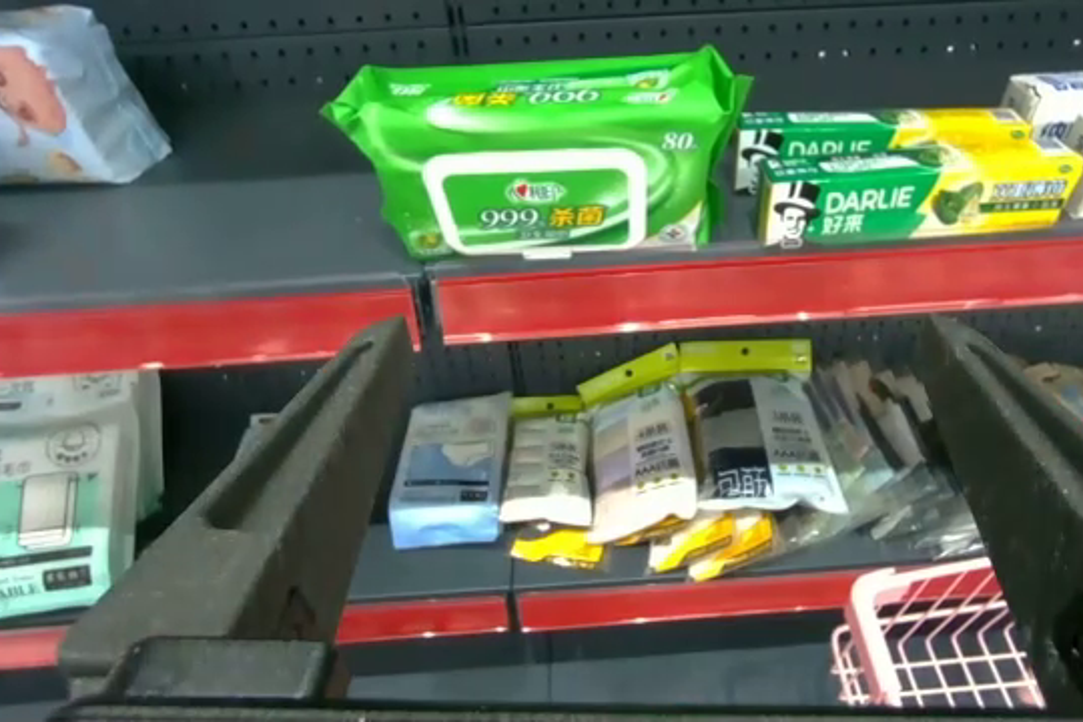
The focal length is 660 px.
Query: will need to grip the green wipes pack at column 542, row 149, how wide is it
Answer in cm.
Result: 10.4 centimetres
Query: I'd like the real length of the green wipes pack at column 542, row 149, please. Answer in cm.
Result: 18.1 centimetres
